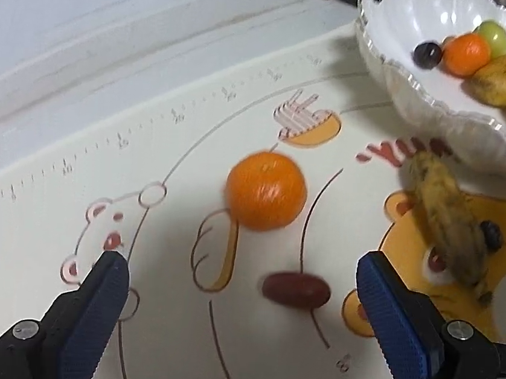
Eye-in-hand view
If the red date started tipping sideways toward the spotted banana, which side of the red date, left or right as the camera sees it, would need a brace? right
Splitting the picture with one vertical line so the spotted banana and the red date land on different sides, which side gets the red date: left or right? left
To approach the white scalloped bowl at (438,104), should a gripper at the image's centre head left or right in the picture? right
